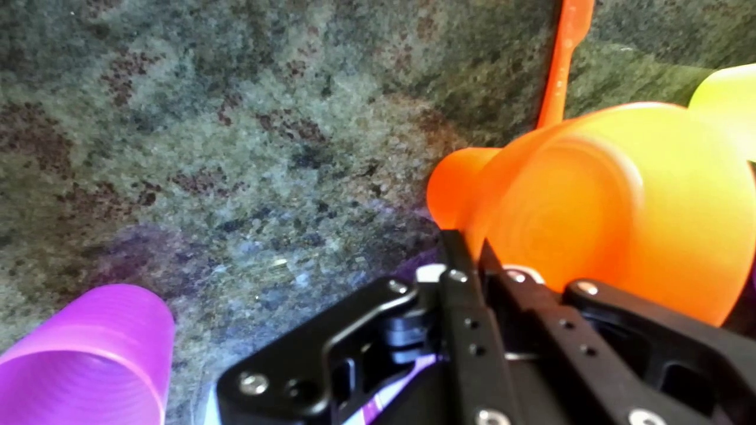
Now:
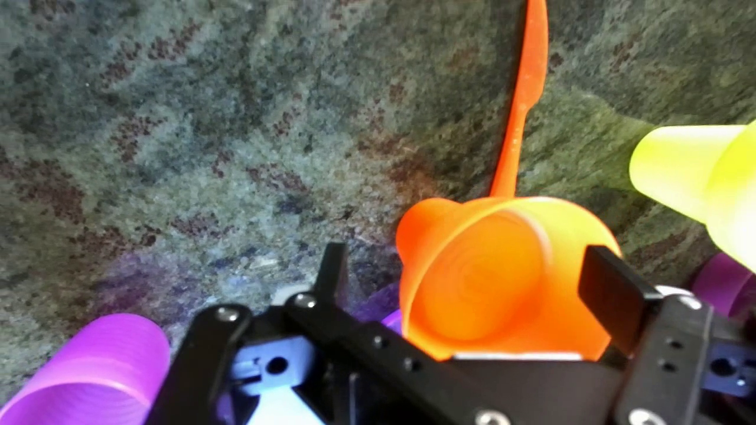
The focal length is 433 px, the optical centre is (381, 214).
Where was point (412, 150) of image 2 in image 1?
[443, 95]
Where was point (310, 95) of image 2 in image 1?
[328, 29]
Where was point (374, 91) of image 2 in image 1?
[400, 25]
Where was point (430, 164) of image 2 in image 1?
[464, 112]
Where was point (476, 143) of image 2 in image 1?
[515, 86]
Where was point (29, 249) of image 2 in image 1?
[11, 209]
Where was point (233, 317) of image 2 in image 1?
on the gripper
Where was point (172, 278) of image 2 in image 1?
[176, 244]
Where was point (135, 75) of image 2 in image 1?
[127, 3]
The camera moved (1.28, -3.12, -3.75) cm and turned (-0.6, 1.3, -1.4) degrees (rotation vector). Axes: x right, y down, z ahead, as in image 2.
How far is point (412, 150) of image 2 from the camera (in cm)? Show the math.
In image 1: (443, 95)
Lens distortion: small
Without the rotation = (443, 95) rotated by (0.6, -1.3, 1.4) degrees = (436, 92)
Shift in y = 92 − 150 = -58 px
Pixels from centre = 92 − 214 = -122 px
Depth = (focal length × move down − pixels from centre × move ahead) / shift = (433 × (-3.12) − (-122) × (-3.75)) / (-58) = (-1350.96 − 457.5) / (-58) = -1808.46 / (-58) = 31.2 cm
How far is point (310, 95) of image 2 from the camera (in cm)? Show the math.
In image 1: (328, 29)
Lens distortion: small
Without the rotation = (328, 29) rotated by (0.6, -1.3, 1.4) degrees = (322, 22)
Shift in y = 22 − 95 = -73 px
Pixels from centre = 22 − 214 = -192 px
Depth = (focal length × move down − pixels from centre × move ahead) / shift = (433 × (-3.12) − (-192) × (-3.75)) / (-73) = (-1350.96 − 720) / (-73) = -2070.96 / (-73) = 28.4 cm
